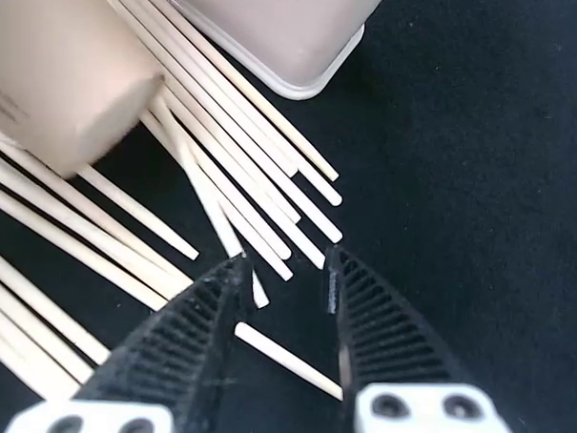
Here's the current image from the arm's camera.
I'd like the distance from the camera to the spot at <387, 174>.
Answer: 21.5 cm
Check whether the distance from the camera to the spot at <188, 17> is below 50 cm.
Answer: yep
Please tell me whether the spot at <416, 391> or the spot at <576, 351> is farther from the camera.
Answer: the spot at <576, 351>
